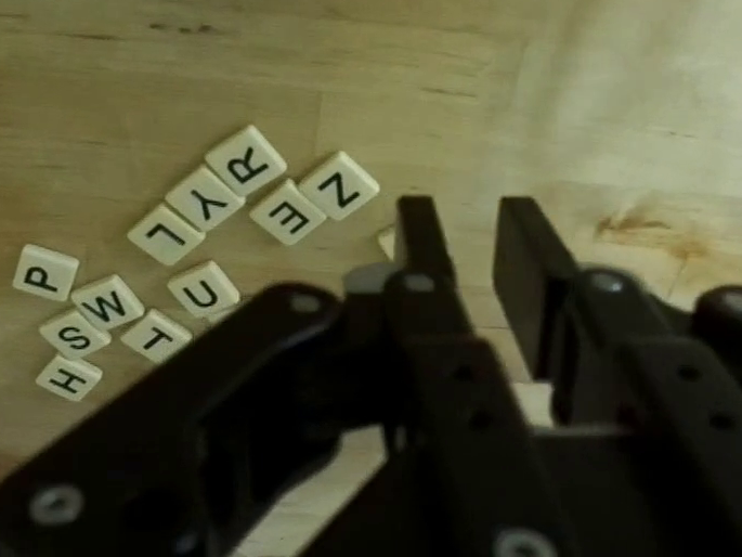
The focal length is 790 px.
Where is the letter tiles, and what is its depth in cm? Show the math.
Pixel: (246, 162)
Endpoints: (227, 139), (261, 186)
Apparent size = √((261 - 227)² + (186 - 139)²) = 58 px
Actual size ≈ 1.9 cm
Distance from the camera = focal length × actual size / apparent size = 790 × 1.9 / 58 = 25.9 cm
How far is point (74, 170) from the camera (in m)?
0.251
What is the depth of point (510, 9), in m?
0.220
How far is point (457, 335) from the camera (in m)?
0.108
